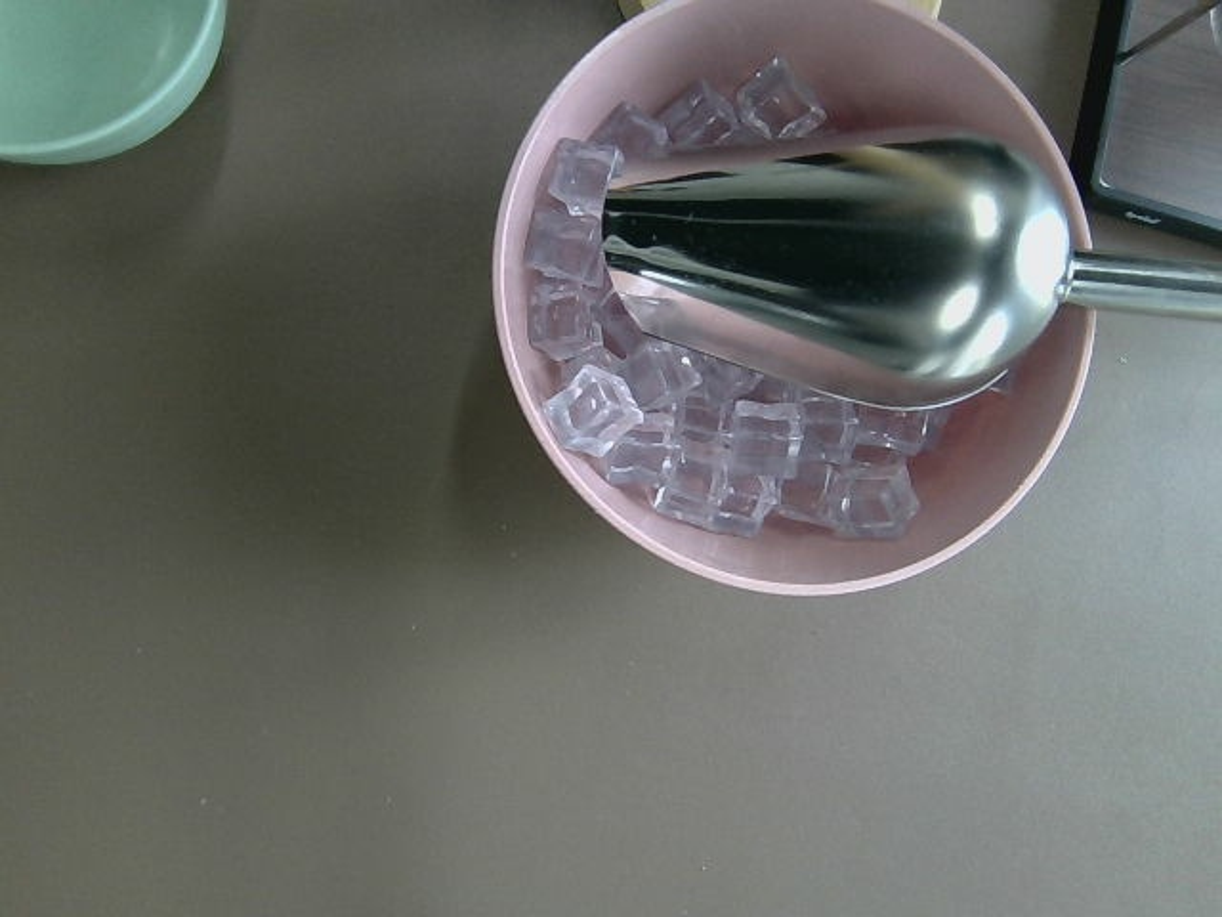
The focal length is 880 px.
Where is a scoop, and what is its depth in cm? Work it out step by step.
Pixel: (884, 268)
Opposite edges: (902, 133), (924, 406)
Span in pixels = sqrt((924 - 902)^2 + (406 - 133)^2) = 274 px
Actual span ≈ 8.8 cm
Depth = focal length * actual span / span in pixels = 880 * 8.8 / 274 = 28.3 cm
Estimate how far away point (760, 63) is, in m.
0.320
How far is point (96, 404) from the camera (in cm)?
34.4
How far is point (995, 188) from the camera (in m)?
0.271
